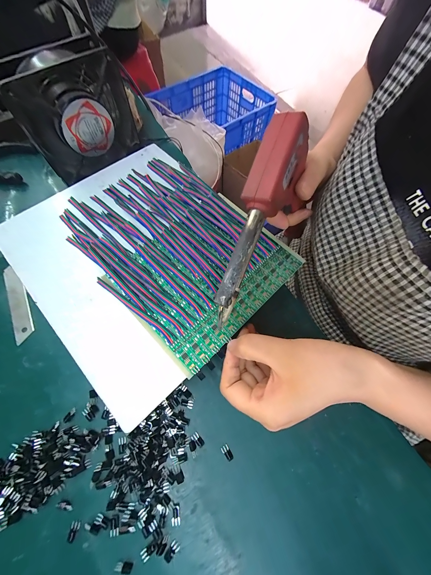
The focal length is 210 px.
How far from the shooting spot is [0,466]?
0.583 ft

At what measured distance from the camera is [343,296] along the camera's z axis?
192mm

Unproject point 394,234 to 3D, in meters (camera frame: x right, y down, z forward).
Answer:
(0.143, -0.043, 0.171)

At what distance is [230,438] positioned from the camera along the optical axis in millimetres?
195

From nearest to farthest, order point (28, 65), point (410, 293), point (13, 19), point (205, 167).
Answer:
point (410, 293) < point (28, 65) < point (13, 19) < point (205, 167)

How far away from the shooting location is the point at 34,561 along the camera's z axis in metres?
0.161

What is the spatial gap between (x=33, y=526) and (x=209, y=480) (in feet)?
0.455

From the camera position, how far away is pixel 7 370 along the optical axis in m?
0.210

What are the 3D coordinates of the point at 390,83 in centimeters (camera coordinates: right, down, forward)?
(13.7, -16.0, 16.8)

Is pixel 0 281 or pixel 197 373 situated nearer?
pixel 197 373

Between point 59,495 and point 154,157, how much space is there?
36.0cm

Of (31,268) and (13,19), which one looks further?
(13,19)

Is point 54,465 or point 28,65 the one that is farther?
point 28,65

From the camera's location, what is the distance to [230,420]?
0.654 ft

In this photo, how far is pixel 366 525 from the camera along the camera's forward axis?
0.177m

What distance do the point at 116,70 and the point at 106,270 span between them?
0.781 feet

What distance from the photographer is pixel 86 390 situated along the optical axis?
0.203m

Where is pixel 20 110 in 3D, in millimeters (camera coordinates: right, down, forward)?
(-196, -178, 217)

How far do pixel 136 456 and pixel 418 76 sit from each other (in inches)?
14.16

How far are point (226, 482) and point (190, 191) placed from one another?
0.289 meters

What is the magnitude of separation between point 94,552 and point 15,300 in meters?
0.238

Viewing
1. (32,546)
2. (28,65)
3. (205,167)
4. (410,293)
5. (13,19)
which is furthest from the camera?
(205,167)

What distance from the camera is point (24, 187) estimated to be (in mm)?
301
